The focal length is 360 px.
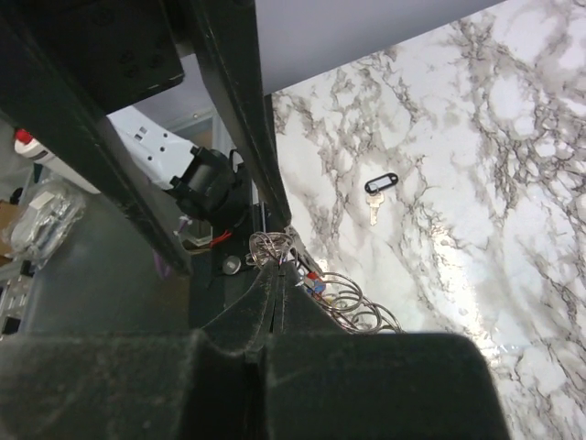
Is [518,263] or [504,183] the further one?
[504,183]

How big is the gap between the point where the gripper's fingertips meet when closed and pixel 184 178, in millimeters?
343

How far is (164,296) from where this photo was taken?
0.570 m

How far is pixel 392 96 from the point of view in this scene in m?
0.578

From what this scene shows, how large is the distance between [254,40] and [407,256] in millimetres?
390

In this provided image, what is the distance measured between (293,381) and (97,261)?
2.423 ft

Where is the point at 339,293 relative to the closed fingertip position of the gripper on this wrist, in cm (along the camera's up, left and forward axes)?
(-7.2, -6.2, 31.2)

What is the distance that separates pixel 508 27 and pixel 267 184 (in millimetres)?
612

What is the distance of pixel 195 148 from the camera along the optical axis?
0.459 meters

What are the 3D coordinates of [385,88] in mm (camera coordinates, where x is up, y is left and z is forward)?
(220, -149, 591)

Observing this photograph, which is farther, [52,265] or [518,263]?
[52,265]

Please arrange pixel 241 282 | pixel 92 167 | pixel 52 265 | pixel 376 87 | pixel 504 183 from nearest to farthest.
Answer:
pixel 92 167 < pixel 504 183 < pixel 241 282 < pixel 376 87 < pixel 52 265

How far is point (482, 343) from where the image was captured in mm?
382

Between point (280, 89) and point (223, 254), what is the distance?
0.371 metres

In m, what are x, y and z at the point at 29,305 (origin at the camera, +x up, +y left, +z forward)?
(-0.161, 0.511, 0.683)

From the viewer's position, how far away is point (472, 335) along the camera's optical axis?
1.274ft

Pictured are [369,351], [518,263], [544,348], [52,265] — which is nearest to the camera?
[369,351]

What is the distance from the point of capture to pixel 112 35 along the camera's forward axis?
12.0 centimetres

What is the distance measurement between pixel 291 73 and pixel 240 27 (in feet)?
2.088

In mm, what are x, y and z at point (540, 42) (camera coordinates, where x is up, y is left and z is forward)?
(262, -358, 519)

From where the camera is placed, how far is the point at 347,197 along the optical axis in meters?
0.526

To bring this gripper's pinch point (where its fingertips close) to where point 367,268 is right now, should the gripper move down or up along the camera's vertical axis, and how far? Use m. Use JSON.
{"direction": "down", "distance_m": 0.040}

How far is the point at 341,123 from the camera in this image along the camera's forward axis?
0.595 m

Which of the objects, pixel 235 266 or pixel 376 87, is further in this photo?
pixel 376 87

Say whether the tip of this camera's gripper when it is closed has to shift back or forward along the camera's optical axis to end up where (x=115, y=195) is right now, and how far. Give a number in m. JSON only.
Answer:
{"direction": "back", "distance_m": 0.035}

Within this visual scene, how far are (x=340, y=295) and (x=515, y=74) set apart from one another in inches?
15.90

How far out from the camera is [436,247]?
446 millimetres
